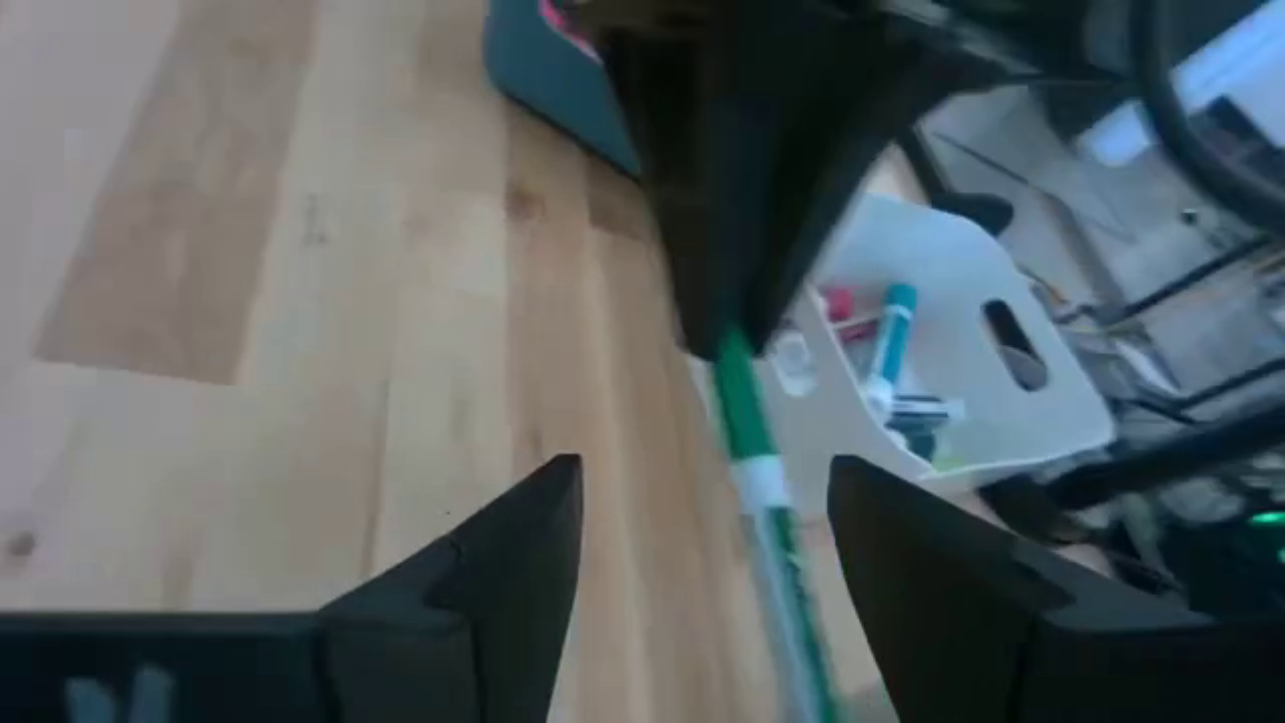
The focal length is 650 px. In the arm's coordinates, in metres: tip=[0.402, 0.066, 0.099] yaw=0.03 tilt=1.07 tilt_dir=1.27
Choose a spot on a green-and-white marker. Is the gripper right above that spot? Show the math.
Green-and-white marker: at (751, 448)
Spot straight below the gripper: (474, 626)
Error right in the image ≈ 0.024 m
Error up in the image ≈ 0.018 m
Image right, in the arm's axes = (cos(yaw), sin(yaw)) = (cos(0.03), sin(0.03)) = (1.000, 0.030)
Image up, in the arm's axes = (-sin(yaw), cos(yaw)) = (-0.030, 1.000)
Move = error right × image right + error up × image up = 0.024 × (1.000, 0.030) + 0.018 × (-0.030, 1.000) = (0.023, 0.019) m
Goal = tip + move = (0.402, 0.066) + (0.023, 0.019) = (0.425, 0.085) m
Distance to move = √(0.023² + 0.019²) = 0.030 m
Lined up (within 0.02 m)? 0.030 ≥ 0.02, so no
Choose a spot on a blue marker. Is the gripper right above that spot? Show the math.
Blue marker: at (898, 298)
Spot straight below the gripper: (474, 626)
Error right in the image ≈ 0.201 m
Error up in the image ≈ 0.193 m
Image right, in the arm's axes = (cos(yaw), sin(yaw)) = (cos(0.03), sin(0.03)) = (1.000, 0.030)
Image up, in the arm's axes = (-sin(yaw), cos(yaw)) = (-0.030, 1.000)
Move = error right × image right + error up × image up = 0.201 × (1.000, 0.030) + 0.193 × (-0.030, 1.000) = (0.195, 0.199) m
Goal = tip + move = (0.402, 0.066) + (0.195, 0.199) = (0.597, 0.265) m
Distance to move = √(0.195² + 0.199²) = 0.279 m
Lined up (within 0.02 m)? 0.279 ≥ 0.02, so no
